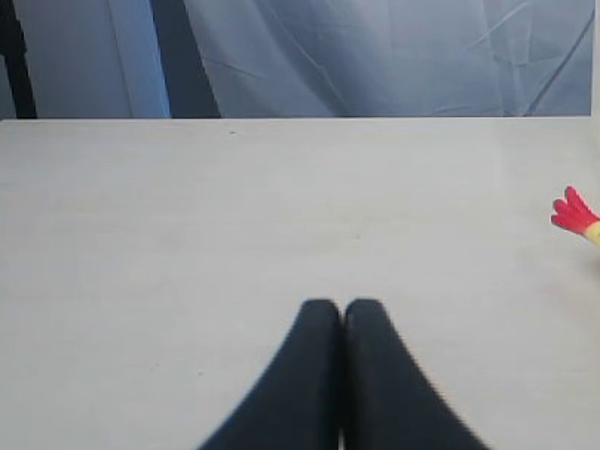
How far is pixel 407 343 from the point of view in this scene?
1.380 ft

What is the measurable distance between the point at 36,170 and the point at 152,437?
347mm

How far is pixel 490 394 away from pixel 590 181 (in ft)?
0.806

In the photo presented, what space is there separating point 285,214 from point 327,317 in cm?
44.5

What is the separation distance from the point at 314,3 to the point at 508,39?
233 mm

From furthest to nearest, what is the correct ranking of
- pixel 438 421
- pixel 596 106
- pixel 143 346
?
pixel 596 106
pixel 143 346
pixel 438 421

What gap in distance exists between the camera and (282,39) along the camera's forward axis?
91.3 cm

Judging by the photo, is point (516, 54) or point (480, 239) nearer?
point (480, 239)

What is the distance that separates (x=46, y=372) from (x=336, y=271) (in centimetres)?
18.2

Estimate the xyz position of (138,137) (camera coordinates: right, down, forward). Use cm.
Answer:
(-15.2, -8.3, 69.7)

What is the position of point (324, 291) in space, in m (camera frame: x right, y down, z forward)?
(0.016, 0.042, 0.468)

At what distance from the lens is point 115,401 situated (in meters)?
0.404

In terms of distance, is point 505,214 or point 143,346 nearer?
point 143,346

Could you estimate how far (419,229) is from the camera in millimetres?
521

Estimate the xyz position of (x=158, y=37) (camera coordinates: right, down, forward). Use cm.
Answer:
(-20.0, -26.4, 102.6)

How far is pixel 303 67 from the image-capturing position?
3.041ft

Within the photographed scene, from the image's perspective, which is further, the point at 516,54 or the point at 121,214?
the point at 516,54

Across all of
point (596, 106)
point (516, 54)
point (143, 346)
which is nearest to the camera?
point (143, 346)

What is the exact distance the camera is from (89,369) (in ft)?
1.401

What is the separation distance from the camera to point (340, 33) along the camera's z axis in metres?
0.859

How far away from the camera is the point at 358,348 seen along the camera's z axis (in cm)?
9.9

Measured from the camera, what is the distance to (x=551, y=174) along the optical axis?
574 millimetres

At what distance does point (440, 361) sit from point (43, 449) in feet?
0.677
